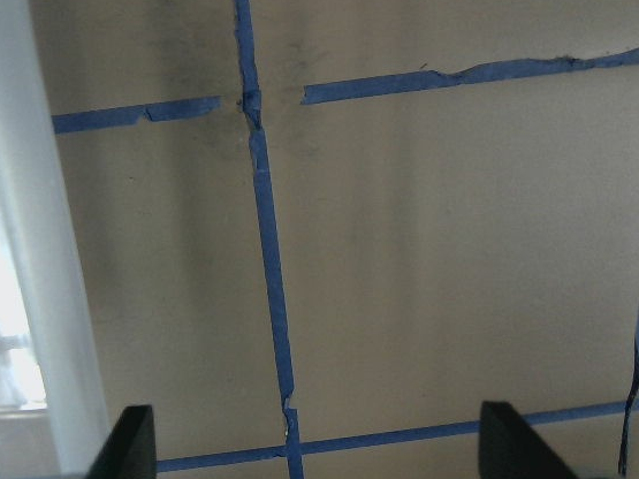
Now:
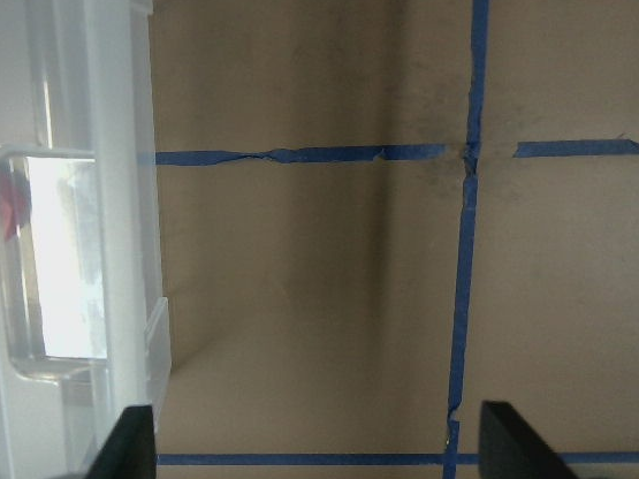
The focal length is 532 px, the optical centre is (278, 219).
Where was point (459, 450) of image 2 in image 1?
[302, 440]
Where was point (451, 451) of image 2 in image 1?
[293, 442]
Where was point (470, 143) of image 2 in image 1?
[247, 92]
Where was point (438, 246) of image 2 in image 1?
[233, 218]
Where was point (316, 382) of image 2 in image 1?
[125, 387]
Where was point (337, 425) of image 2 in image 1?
[161, 429]
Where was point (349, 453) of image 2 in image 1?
[180, 457]
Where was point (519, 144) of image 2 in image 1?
[306, 88]
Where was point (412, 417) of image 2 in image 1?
[242, 411]
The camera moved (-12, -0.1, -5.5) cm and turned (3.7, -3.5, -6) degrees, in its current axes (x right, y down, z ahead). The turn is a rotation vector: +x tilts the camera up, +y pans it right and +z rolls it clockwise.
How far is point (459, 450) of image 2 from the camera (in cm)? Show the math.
Match in image 1: (302, 440)
Lens distortion: small
Without the rotation = (302, 440) rotated by (-3.7, 3.5, 6) degrees = (310, 485)
Shift in x = 310 - 459 = -149 px
Pixels from centre = 310 - 278 = 32 px
Depth = (focal length · move right - pixels from centre · move ahead) / shift = (532 · (-12) - 32 · (-5.5)) / (-149) = (-6384 - (-176)) / (-149) = -6208 / (-149) = 41.7 cm
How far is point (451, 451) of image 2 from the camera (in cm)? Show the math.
Match in image 1: (293, 442)
Lens distortion: small
Without the rotation = (293, 442) rotated by (-3.7, 3.5, 6) degrees = (300, 486)
Shift in x = 300 - 451 = -151 px
Pixels from centre = 300 - 278 = 22 px
Depth = (focal length · move right - pixels from centre · move ahead) / shift = (532 · (-12) - 22 · (-5.5)) / (-151) = (-6384 - (-121)) / (-151) = -6263 / (-151) = 41.5 cm
